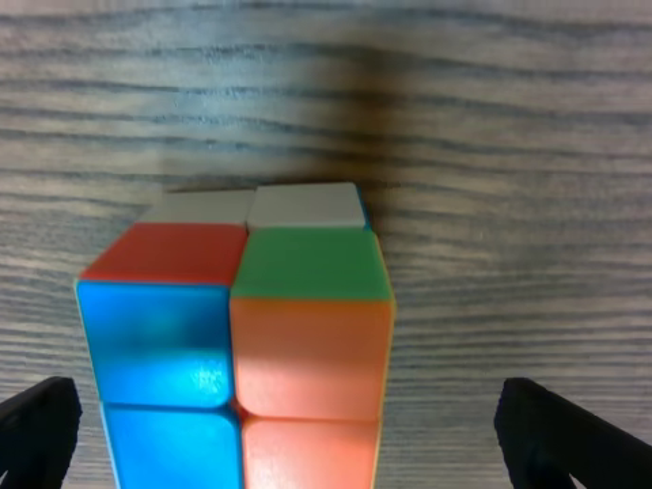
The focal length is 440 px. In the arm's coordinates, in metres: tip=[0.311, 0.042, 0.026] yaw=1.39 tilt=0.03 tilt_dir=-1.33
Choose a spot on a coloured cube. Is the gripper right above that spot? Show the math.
Coloured cube: at (174, 447)
Going straight down, the gripper lands at: (280, 404)
Gap right in the image ≈ -0.019 m
Gap up in the image ≈ 0.004 m
Image right, in the arm's axes = (cos(yaw), sin(yaw)) = (cos(1.39), sin(1.39)) = (0.180, 0.984)
Image up, in the arm's axes = (-sin(yaw), cos(yaw)) = (-0.984, 0.180)
Move = gap right × image right + gap up × image up = -0.019 × (0.180, 0.984) + 0.004 × (-0.984, 0.180) = (-0.007, -0.018) m
Target = tip + move = (0.311, 0.042) + (-0.007, -0.018) = (0.304, 0.024) m
Distance to move = √((-0.007)² + (-0.018)²) = 0.019 m
Lined up (within 0.02 m)? 0.019 < 0.02, so yes
